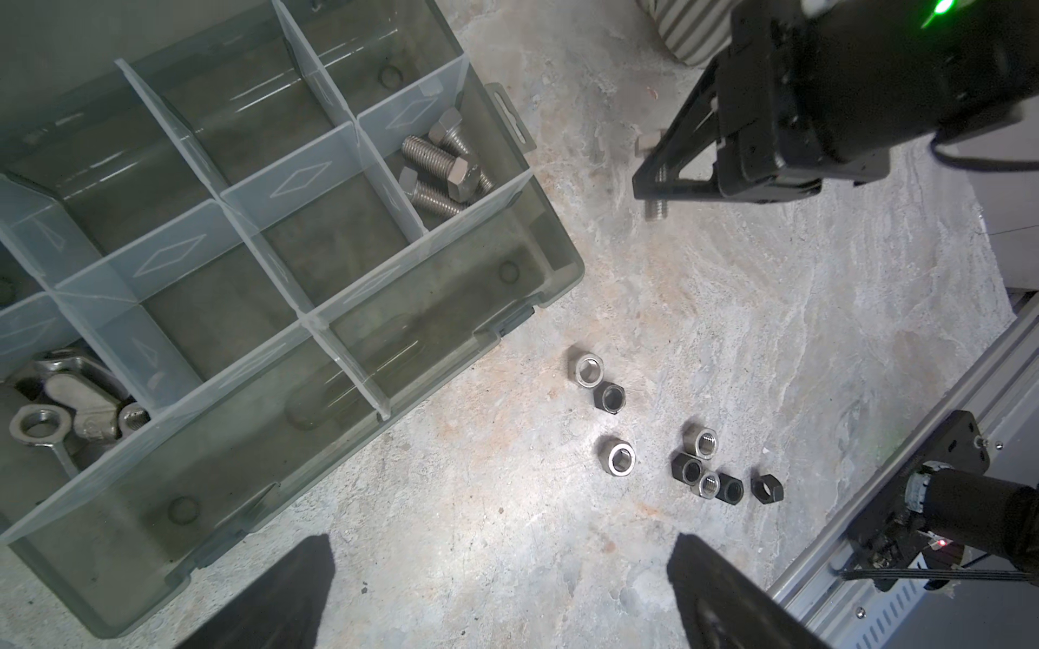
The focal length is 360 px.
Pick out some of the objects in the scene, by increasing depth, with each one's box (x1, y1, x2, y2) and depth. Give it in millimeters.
1. clear plastic organizer box: [0, 0, 583, 637], 180 mm
2. silver metal nut: [446, 157, 481, 203], 216 mm
3. silver metal nut: [429, 107, 462, 146], 223 mm
4. silver metal nut: [571, 353, 604, 388], 279 mm
5. black metal nut: [593, 381, 626, 415], 283 mm
6. silver metal nut: [600, 438, 636, 477], 285 mm
7. black metal nut: [671, 453, 706, 486], 305 mm
8. silver metal nut: [693, 428, 718, 460], 306 mm
9. silver metal nut: [694, 471, 720, 499], 307 mm
10. black metal nut: [716, 473, 745, 505], 312 mm
11. black metal nut: [751, 474, 784, 504], 313 mm

